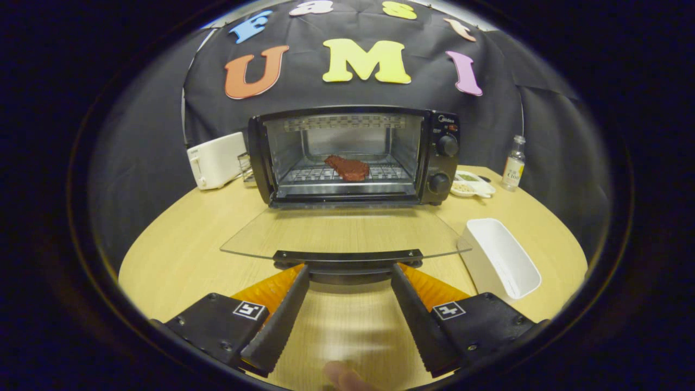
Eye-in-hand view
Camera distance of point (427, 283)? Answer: 10.0 centimetres
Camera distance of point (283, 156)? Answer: 32.6 centimetres
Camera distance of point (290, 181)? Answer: 32.9 centimetres
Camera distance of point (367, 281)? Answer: 14.1 centimetres
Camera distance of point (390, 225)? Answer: 27.8 centimetres
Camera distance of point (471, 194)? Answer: 35.5 centimetres
